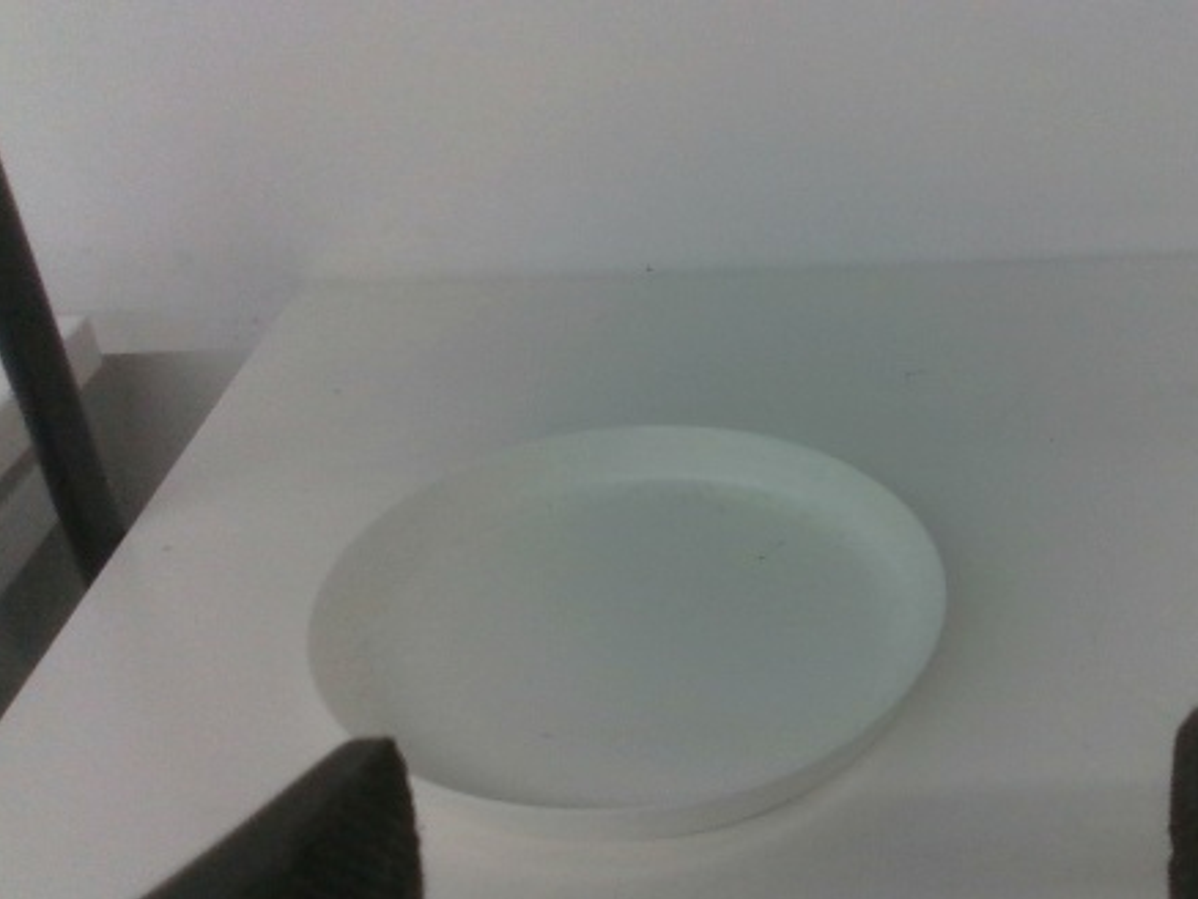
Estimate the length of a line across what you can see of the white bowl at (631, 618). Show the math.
Physical span ≈ 18.1 cm
Opposite edges: (340, 558), (920, 678)
Span in pixels = √((920 - 340)² + (678 - 558)²) = 592 px
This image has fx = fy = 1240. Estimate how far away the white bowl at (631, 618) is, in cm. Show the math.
Depth = focal length × physical span / span in pixels = 1240 × 18.1 / 592 = 37.9 cm
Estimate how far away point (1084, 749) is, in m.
0.330
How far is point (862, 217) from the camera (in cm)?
60.3
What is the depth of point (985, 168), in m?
0.590
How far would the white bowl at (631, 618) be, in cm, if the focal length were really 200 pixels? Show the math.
Depth = focal length × physical span / span in pixels = 200 × 18.1 / 592 = 6.1 cm
